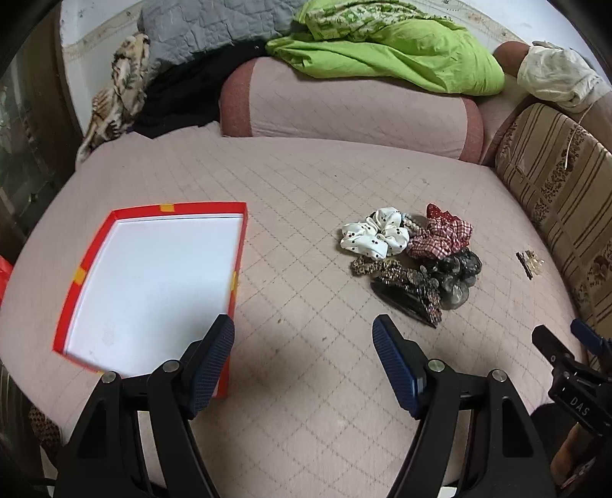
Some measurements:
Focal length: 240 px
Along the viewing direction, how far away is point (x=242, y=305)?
Maybe 26.4 centimetres.
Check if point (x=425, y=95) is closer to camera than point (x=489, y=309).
no
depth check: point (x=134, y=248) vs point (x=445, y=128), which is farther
Point (x=445, y=128) is deeper.
